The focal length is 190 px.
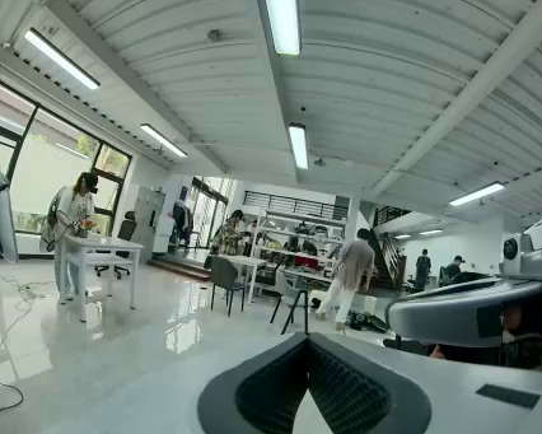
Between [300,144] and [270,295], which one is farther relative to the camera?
[270,295]

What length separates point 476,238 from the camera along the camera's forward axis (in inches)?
129.41

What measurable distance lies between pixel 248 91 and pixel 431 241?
590.8 centimetres

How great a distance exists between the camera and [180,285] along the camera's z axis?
3477 mm

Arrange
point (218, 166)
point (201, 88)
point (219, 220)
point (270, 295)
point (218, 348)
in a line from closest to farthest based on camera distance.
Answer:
point (218, 348) < point (201, 88) < point (270, 295) < point (218, 166) < point (219, 220)

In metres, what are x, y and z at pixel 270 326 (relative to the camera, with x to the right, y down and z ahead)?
(-0.047, 1.476, 2.372)

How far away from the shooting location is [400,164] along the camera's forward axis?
8.882 feet

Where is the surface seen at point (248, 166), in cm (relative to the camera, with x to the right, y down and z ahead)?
(-55.6, -124.5, 474.2)

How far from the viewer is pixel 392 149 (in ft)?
8.457

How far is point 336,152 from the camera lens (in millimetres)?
3176

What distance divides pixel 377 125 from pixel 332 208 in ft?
9.937

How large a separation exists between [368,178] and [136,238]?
5.490m

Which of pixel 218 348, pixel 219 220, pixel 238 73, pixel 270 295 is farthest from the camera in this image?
pixel 219 220

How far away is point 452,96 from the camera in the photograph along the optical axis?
128.9 centimetres

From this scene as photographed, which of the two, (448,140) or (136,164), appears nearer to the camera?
(448,140)

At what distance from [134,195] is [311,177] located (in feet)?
13.718

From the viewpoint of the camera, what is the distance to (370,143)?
261.9 cm

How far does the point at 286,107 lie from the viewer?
7.733 feet

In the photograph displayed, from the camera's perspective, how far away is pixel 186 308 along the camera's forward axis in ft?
8.085

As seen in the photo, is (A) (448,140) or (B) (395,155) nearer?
(A) (448,140)

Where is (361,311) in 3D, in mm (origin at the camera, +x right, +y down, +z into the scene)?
(1712, 1807, 3142)

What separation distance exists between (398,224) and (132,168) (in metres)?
7.175

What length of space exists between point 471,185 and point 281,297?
13.294 feet
